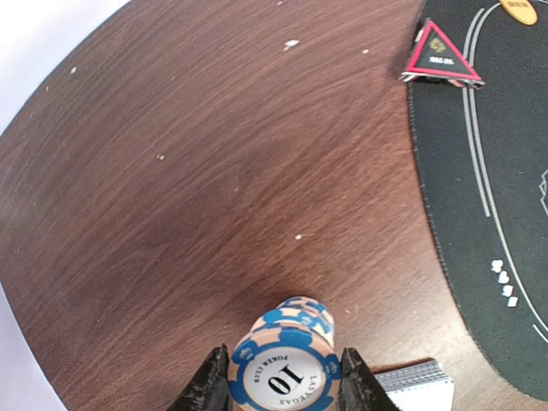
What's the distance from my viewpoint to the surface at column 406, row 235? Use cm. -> 17.0 centimetres
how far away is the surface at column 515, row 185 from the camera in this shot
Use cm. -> 16.3 centimetres
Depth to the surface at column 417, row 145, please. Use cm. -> 17.4 centimetres
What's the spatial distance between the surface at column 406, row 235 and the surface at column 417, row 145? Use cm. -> 6.1 centimetres
